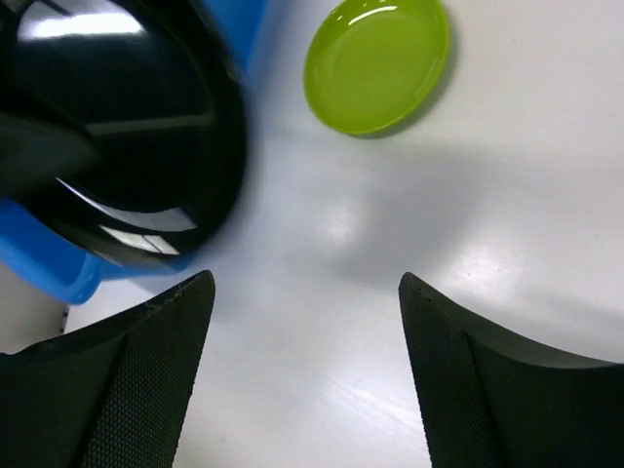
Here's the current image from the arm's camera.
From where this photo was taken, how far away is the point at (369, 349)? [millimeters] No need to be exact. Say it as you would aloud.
three hundred fifty-one millimetres

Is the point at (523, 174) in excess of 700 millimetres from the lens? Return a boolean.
false

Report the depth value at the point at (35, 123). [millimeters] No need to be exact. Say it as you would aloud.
one hundred seventy-four millimetres

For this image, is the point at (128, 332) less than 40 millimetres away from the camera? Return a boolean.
false

